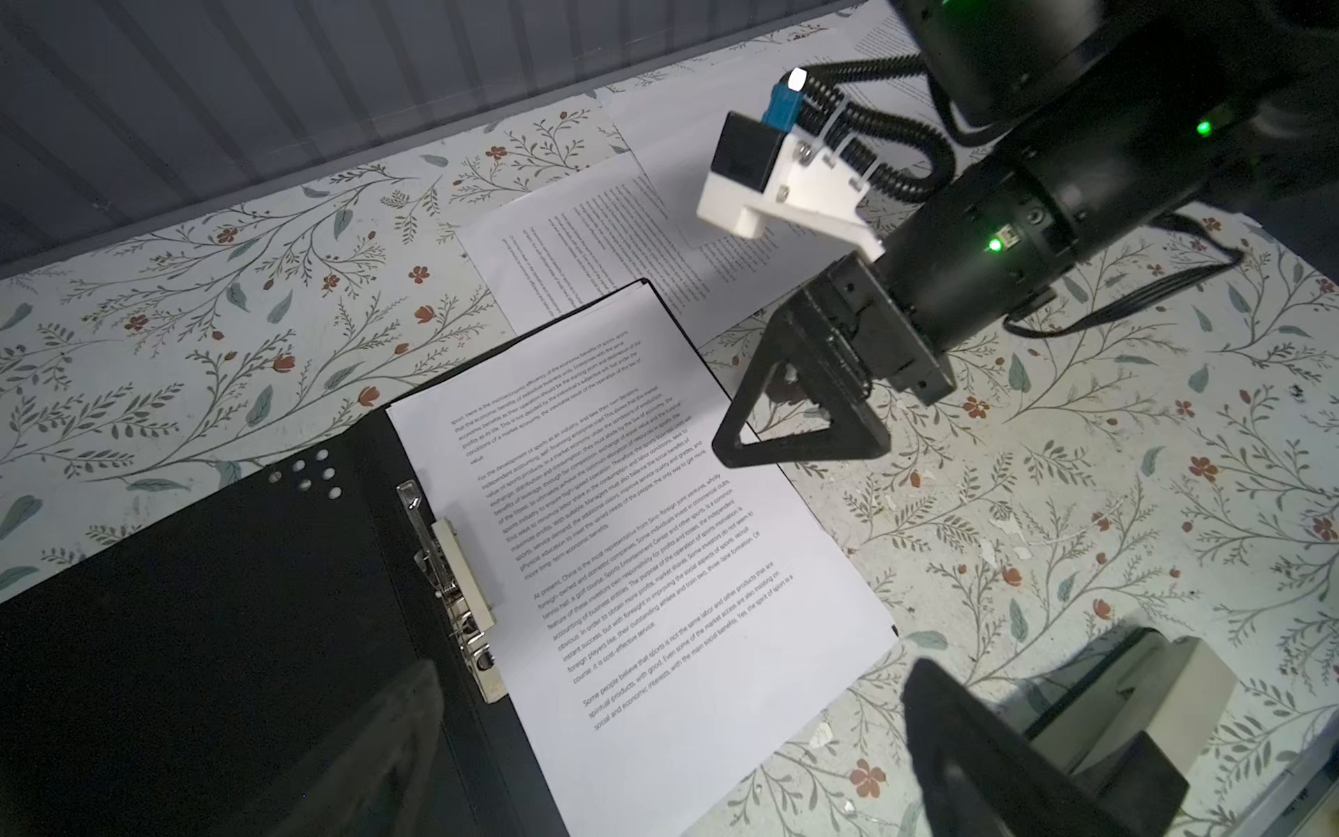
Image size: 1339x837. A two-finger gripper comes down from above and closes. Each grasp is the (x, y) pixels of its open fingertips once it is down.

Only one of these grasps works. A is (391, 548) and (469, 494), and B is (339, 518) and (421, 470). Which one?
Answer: A

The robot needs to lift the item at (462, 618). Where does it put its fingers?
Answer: [[400, 559], [487, 527]]

